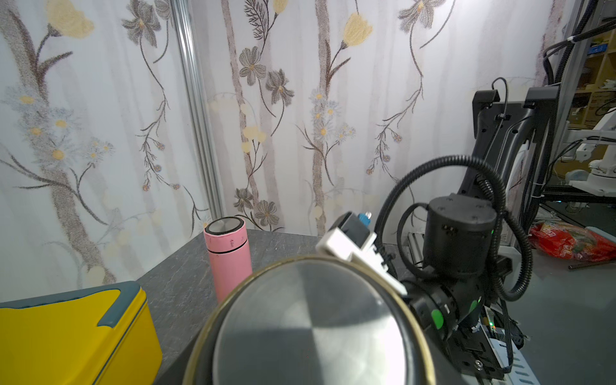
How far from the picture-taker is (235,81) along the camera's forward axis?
0.699m

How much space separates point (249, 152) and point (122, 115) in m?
0.344

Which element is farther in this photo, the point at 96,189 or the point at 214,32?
the point at 214,32

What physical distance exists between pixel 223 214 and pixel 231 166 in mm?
195

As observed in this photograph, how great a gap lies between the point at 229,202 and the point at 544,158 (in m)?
0.987

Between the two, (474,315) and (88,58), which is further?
(88,58)

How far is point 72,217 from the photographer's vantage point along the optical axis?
17.90 inches

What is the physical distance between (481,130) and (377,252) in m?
0.239

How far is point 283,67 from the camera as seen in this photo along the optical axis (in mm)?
660

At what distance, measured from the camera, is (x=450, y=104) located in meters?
0.607

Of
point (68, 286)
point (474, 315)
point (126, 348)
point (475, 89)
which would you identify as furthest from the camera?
point (475, 89)

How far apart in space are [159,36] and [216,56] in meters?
0.152

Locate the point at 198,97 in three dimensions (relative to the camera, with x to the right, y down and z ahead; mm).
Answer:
(-386, -291, 723)

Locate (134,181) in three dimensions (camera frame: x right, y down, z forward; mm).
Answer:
(-475, -20, 570)

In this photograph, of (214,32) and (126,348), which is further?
(214,32)

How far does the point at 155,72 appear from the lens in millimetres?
616

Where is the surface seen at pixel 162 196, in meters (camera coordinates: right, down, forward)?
(-0.455, 0.019, 0.647)

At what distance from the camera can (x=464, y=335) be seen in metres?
0.395

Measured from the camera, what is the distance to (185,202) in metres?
0.730

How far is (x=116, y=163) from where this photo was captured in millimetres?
530

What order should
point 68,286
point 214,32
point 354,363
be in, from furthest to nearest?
point 214,32, point 68,286, point 354,363

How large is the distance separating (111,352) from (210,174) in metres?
0.606

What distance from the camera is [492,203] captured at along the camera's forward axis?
0.740 feet
